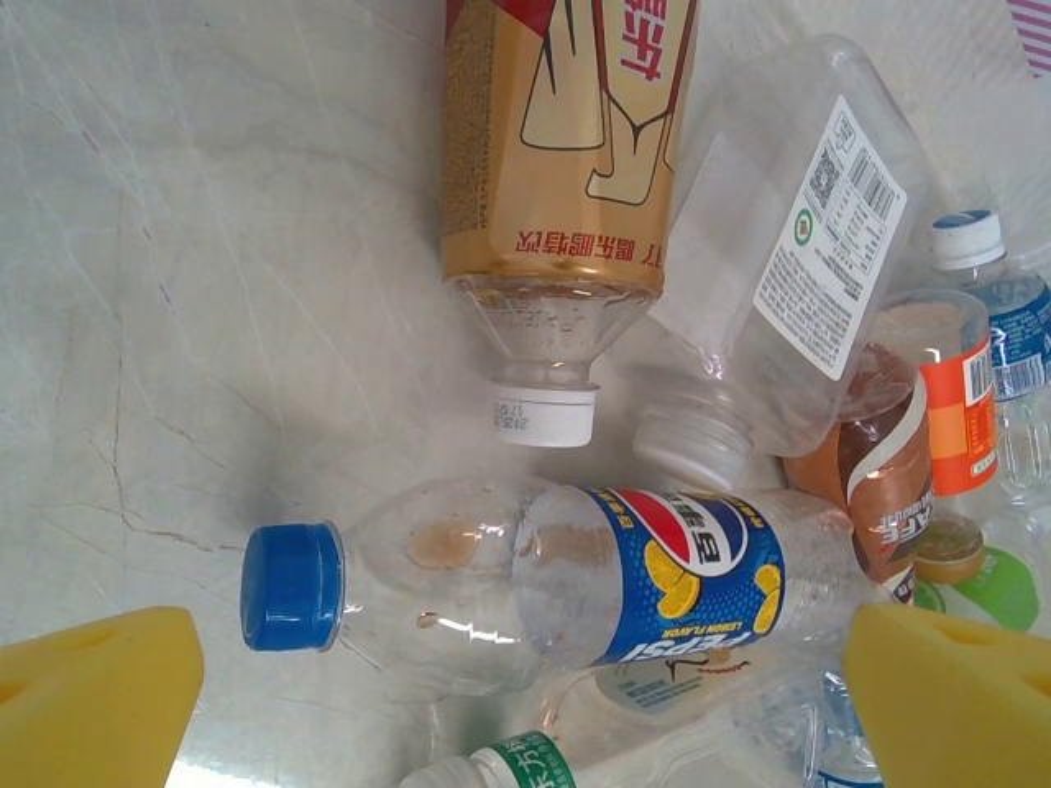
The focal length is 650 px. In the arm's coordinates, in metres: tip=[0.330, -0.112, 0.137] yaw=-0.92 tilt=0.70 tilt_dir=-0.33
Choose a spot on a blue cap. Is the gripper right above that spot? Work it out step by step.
Blue cap: at (293, 562)
Spot straight below the gripper: (290, 488)
Gap right in the image ~ -0.010 m
Gap up in the image ~ -0.009 m
Image right, in the arm's axes = (cos(yaw), sin(yaw)) = (cos(-0.92), sin(-0.92)) = (0.606, -0.796)
Image up, in the arm's axes = (-sin(yaw), cos(yaw)) = (0.796, 0.606)
Move = gap right * image right + gap up * image up = -0.010 * (0.606, -0.796) + (-0.009) * (0.796, 0.606) = (-0.013, 0.003) m
Goal = tip + move = (0.330, -0.112) + (-0.013, 0.003) = (0.317, -0.109) m
Length of the move = sqrt((-0.013)**2 + 0.003**2) = 0.013 m
Lined up (within 0.02 m)? 0.013 < 0.02, so yes
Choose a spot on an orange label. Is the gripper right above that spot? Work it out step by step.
Orange label: at (961, 409)
Spot straight below the gripper: (290, 488)
Gap right in the image ~ 0.274 m
Gap up in the image ~ 0.011 m
Image right, in the arm's axes = (cos(yaw), sin(yaw)) = (cos(-0.92), sin(-0.92)) = (0.606, -0.796)
Image up, in the arm's axes = (-sin(yaw), cos(yaw)) = (0.796, 0.606)
Move = gap right * image right + gap up * image up = 0.274 * (0.606, -0.796) + 0.011 * (0.796, 0.606) = (0.175, -0.211) m
Goal = tip + move = (0.330, -0.112) + (0.175, -0.211) = (0.505, -0.323) m
Length of the move = sqrt(0.175**2 + (-0.211)**2) = 0.274 m
Lined up (within 0.02 m)? 0.274 >= 0.02, so no
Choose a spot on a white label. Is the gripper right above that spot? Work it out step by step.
White label: at (830, 253)
Spot straight below the gripper: (290, 488)
Gap right in the image ~ 0.178 m
Gap up in the image ~ 0.074 m
Image right, in the arm's axes = (cos(yaw), sin(yaw)) = (cos(-0.92), sin(-0.92)) = (0.606, -0.796)
Image up, in the arm's axes = (-sin(yaw), cos(yaw)) = (0.796, 0.606)
Move = gap right * image right + gap up * image up = 0.178 * (0.606, -0.796) + 0.074 * (0.796, 0.606) = (0.167, -0.097) m
Goal = tip + move = (0.330, -0.112) + (0.167, -0.097) = (0.497, -0.209) m
Length of the move = sqrt(0.167**2 + (-0.097)**2) = 0.193 m
Lined up (within 0.02 m)? 0.193 >= 0.02, so no
